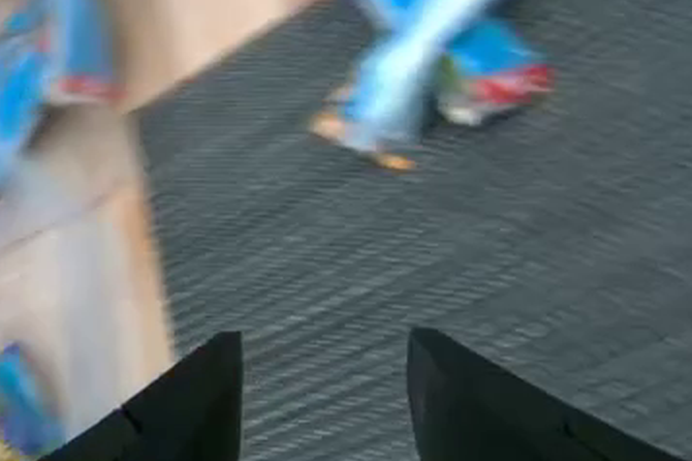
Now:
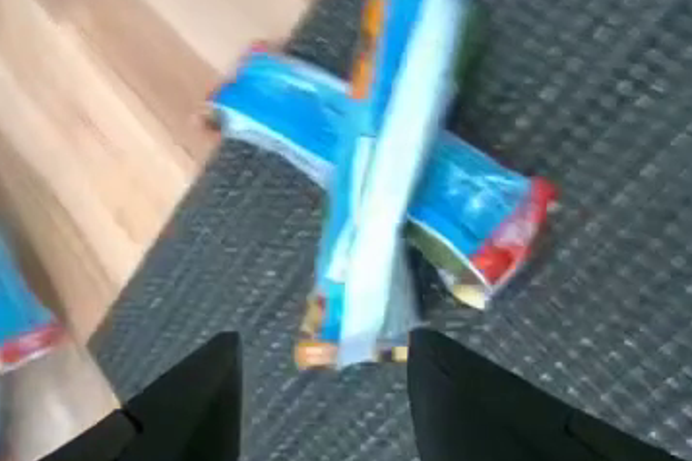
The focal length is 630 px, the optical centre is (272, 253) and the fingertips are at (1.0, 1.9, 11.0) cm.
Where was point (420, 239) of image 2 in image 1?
[446, 69]
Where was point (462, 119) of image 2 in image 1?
[512, 6]
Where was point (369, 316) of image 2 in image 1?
[384, 116]
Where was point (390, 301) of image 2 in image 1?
[404, 112]
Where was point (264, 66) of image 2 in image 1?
out of view
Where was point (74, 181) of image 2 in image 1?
out of view
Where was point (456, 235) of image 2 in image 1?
[476, 66]
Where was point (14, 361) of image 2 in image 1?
[75, 92]
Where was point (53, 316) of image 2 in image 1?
[115, 79]
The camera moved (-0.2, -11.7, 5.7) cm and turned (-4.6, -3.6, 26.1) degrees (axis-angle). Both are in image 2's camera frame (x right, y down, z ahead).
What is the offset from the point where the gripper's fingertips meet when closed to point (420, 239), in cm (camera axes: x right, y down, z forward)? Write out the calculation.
Same point in image 1: (446, 69)
Lens distortion: small
Without the rotation = (446, 69) rotated by (4.6, 3.6, -26.1) degrees = (378, -59)
Disparity in y = -59 - 239 = -298 px
Pixels from centre = -59 - 253 = -312 px
Depth = (focal length × move down - pixels from centre × move ahead) / disparity = (630 × (-11.7) - (-312) × 5.7) / (-298) = (-7371 - (-1778.4)) / (-298) = -5592.6 / (-298) = 18.8 cm
Right of the camera = (x - centre x) × depth / focal length = (420 - 272) × 18.8 / 630 = 4.4 cm
Down from the camera = (y - centre y) × depth / focal length = (239 - 253) × 18.8 / 630 = -0.4 cm
From the fingertips = (right, down, depth) - fingertips = (4.4, -0.4, 18.8) - (1.0, 1.9, 11.0) = (3.4, -2.3, 7.8) cm
Would closing now pinch that exact spot? no
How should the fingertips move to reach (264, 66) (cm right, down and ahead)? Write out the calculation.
Same point in image 1: out of view, so can't triangulate
Depth by eye ≈ 22.6 cm
Right of the camera = (x - centre x) × depth / focal length = (264 - 272) × 22.6 / 630 = -0.3 cm
Down from the camera = (y - centre y) × depth / focal length = (66 - 253) × 22.6 / 630 = -6.7 cm
From the fingertips = (right, down, depth) - fingertips = (-0.3, -6.7, 22.6) - (1.0, 1.9, 11.0) = (-1.3, -8.6, 11.6) cm
Would closing now pinch that exact spot? no
